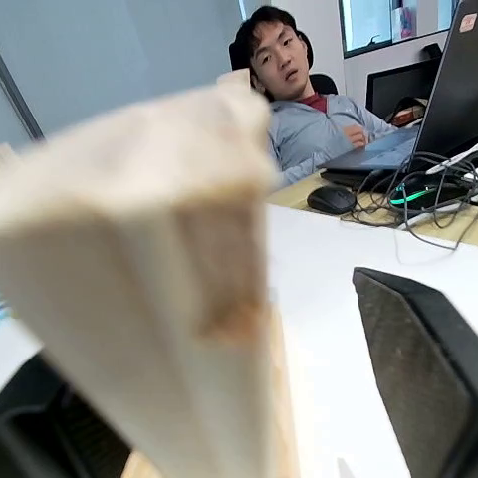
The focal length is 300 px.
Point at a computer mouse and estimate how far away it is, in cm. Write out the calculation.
Position in the image: (331, 199)
Opposite edges: (307, 200), (356, 200)
Apparent span = 356 - 307 = 49 px
Real span ≈ 9.6 cm
Depth = focal length · real span / apparent span = 300 · 9.6 / 49 = 58.8 cm
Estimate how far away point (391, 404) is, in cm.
7.6
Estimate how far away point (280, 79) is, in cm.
96.4
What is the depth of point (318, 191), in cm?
60.6
